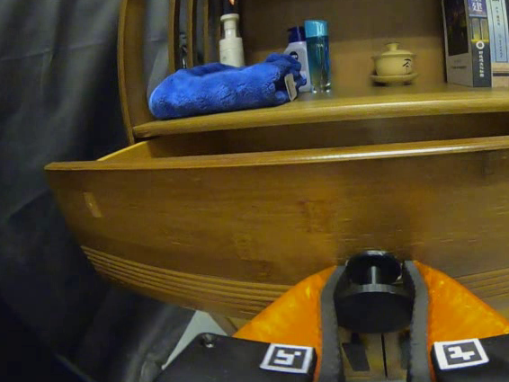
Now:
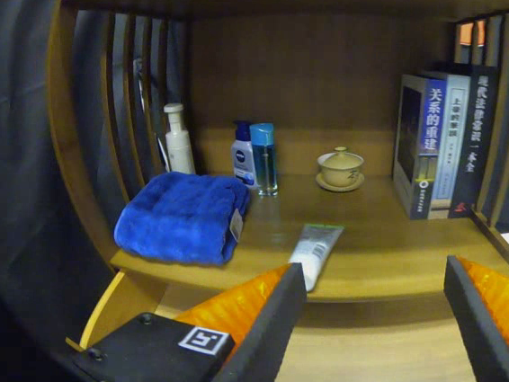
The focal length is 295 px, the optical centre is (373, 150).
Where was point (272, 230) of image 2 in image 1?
[328, 101]
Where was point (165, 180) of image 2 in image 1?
[217, 67]
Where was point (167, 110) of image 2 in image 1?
[224, 18]
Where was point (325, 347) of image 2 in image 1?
hidden
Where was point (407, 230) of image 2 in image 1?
[474, 90]
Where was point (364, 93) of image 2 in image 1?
[407, 6]
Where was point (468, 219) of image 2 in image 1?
out of view
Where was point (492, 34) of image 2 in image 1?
out of view
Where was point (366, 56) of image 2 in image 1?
out of view
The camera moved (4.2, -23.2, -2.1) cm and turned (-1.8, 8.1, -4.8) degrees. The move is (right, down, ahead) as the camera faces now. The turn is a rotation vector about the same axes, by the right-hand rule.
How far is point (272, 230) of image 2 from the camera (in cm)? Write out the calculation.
Same point in image 1: (328, 101)
Lens distortion: too large to triangulate
Estimated depth ≈ 39.4 cm
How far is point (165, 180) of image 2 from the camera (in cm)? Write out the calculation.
Same point in image 1: (217, 67)
Lens distortion: too large to triangulate
Estimated depth ≈ 37.0 cm
